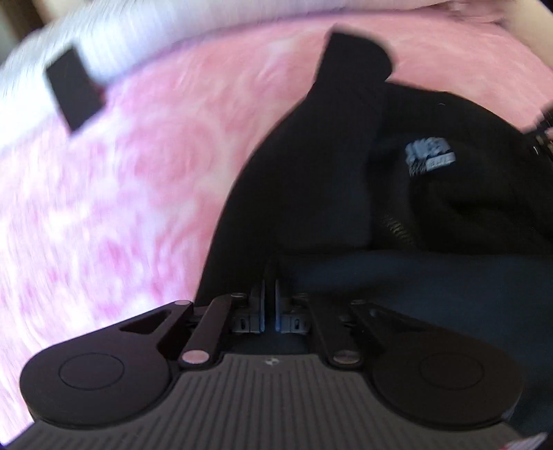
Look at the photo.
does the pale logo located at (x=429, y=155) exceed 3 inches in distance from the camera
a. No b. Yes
b
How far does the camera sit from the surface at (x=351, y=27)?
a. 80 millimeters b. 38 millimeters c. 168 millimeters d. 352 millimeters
d
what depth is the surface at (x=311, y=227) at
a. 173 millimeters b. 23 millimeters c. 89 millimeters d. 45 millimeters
a
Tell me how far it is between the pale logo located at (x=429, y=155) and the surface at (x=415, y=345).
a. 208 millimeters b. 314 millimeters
a
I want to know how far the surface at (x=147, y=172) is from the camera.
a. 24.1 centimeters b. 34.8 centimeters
a
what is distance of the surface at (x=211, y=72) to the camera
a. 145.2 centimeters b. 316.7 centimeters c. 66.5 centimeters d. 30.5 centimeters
d
